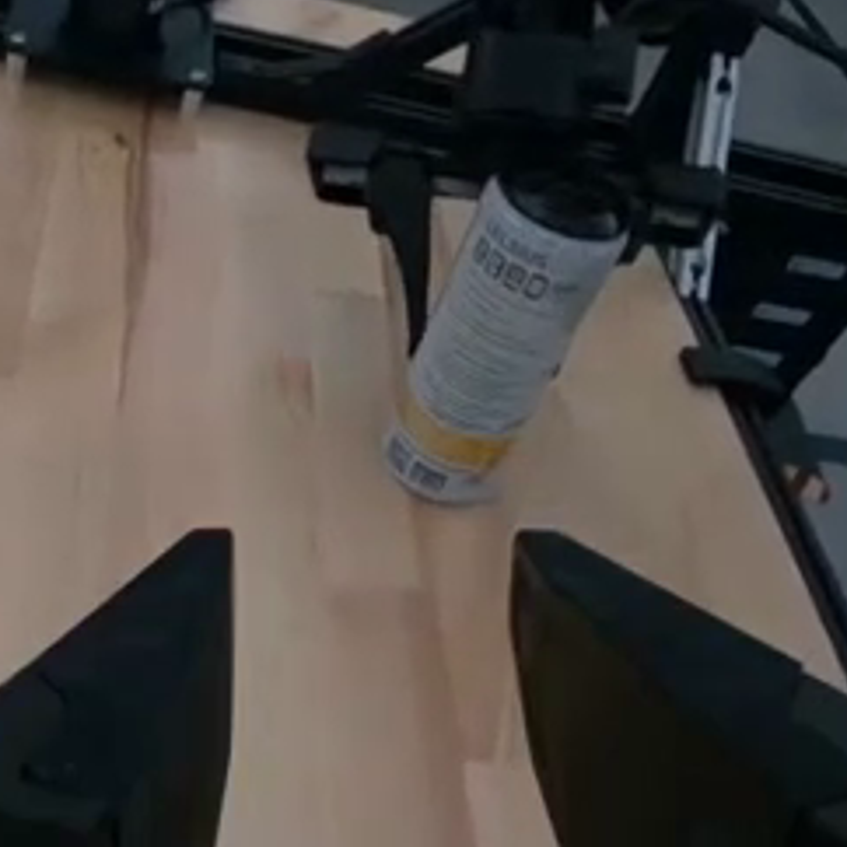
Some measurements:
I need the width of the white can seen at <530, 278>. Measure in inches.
2.2
